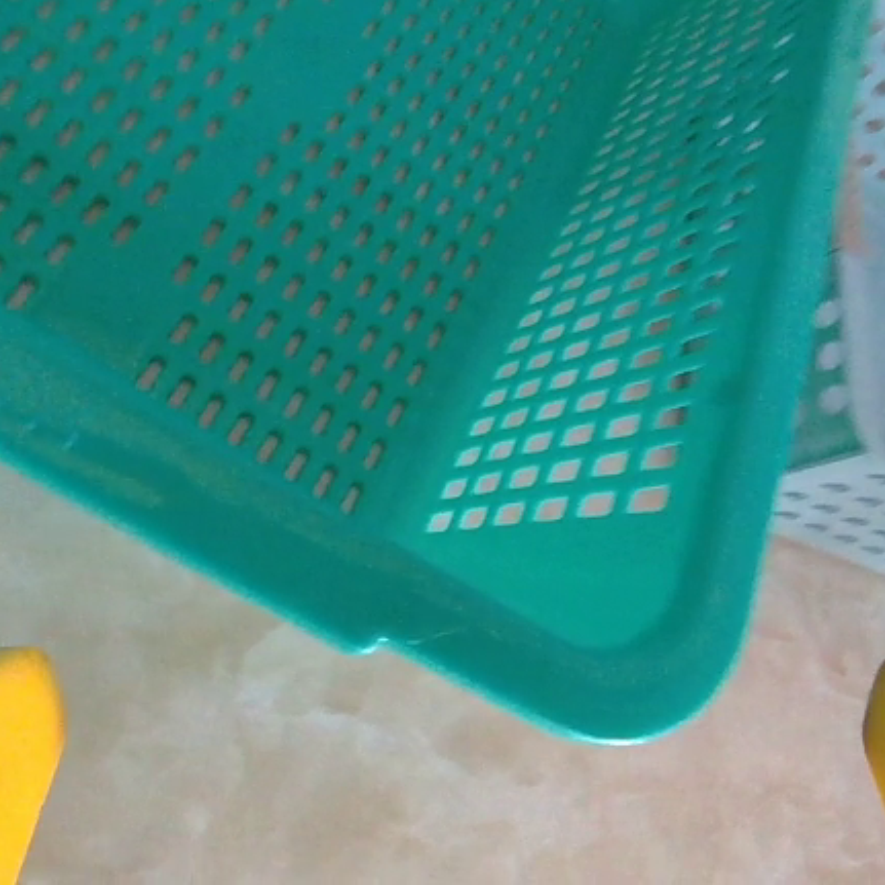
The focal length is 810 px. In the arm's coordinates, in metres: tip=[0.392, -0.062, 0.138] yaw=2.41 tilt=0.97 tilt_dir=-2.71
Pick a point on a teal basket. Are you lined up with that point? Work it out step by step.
Teal basket: pixel (327, 208)
Where the gripper would land if it went straight down: (198, 715)
Error right in the picture: about 0.018 m
Error up in the picture: about 0.145 m
Picture right, in the arm's axes = (cos(yaw), sin(yaw)) = (cos(2.41), sin(2.41)) = (-0.744, 0.668)
Picture up, in the arm's axes = (-sin(yaw), cos(yaw)) = (-0.668, -0.744)
Move = error right * picture right + error up * picture up = 0.018 * (-0.744, 0.668) + 0.145 * (-0.668, -0.744) = (-0.110, -0.096) m
Target = tip + move = (0.392, -0.062) + (-0.110, -0.096) = (0.282, -0.158) m
Distance to move = sqrt((-0.110)^2 + (-0.096)^2) = 0.146 m
Lined up (within 0.02 m)? 0.146 >= 0.02, so no
